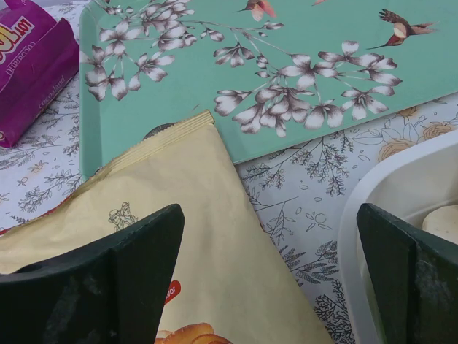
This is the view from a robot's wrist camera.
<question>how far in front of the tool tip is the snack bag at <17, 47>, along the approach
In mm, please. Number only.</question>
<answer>189</answer>
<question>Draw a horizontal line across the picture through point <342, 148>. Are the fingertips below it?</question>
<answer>yes</answer>
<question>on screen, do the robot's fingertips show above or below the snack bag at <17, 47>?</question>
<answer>below</answer>
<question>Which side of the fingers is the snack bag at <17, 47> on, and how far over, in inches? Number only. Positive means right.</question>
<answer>-9.1</answer>
